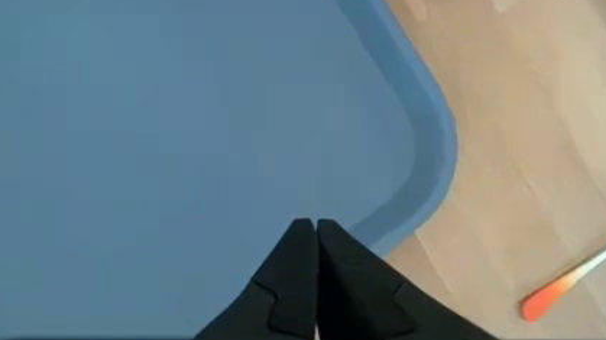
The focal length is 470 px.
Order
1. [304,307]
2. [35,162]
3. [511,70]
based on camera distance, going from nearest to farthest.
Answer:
[304,307], [35,162], [511,70]

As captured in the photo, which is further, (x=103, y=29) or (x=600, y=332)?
(x=600, y=332)

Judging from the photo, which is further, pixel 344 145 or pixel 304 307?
pixel 344 145

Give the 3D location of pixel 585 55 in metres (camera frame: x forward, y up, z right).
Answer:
(0.376, 0.090, 0.220)

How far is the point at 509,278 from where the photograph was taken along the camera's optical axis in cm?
36.8

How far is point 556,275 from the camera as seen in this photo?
375mm

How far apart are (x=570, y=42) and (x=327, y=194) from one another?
227mm

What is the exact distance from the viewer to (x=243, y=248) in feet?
1.07

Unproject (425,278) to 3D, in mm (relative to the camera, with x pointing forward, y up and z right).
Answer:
(355, -80, 91)

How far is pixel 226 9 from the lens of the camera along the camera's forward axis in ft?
1.06

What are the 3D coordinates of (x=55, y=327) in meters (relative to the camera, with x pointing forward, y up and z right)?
(0.303, -0.105, -0.165)

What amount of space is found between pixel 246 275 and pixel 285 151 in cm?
9.1

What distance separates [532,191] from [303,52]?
0.21 meters

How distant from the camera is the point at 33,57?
0.978 ft

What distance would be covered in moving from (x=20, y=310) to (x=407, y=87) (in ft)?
1.00

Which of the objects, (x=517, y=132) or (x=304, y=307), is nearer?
(x=304, y=307)

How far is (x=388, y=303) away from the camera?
6.7 centimetres

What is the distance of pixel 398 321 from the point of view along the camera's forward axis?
6.2 cm

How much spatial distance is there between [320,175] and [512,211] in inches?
6.06

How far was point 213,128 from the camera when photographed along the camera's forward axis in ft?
1.05

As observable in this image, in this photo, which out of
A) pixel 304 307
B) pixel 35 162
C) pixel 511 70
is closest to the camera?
pixel 304 307

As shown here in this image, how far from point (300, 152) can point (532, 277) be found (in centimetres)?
20.6

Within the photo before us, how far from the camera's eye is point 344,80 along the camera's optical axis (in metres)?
0.34
